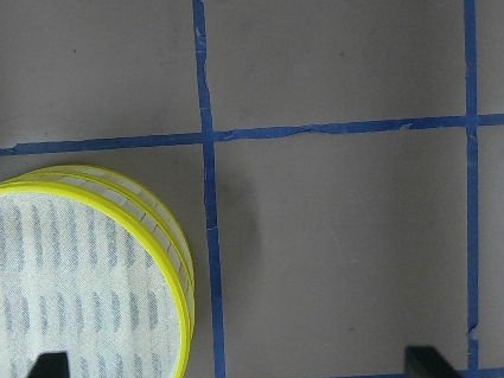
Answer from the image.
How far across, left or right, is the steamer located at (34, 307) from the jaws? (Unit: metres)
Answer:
left by 0.134m
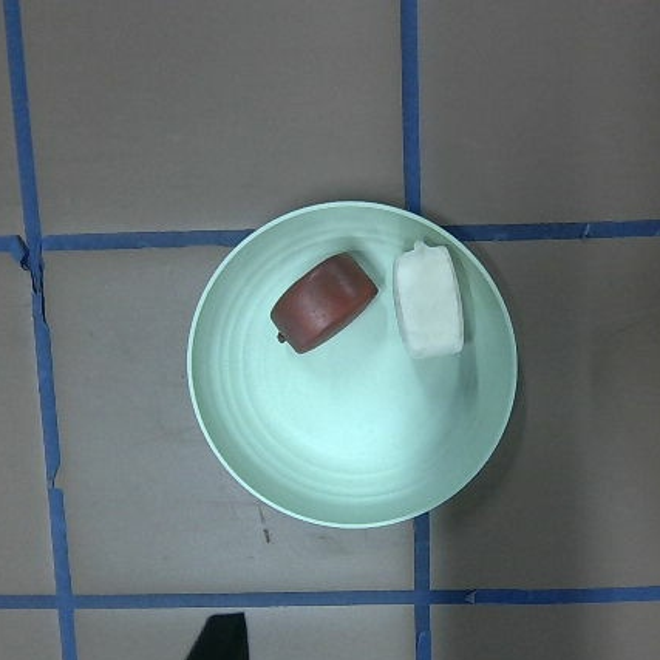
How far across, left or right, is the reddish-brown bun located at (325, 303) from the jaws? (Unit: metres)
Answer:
left by 0.061m
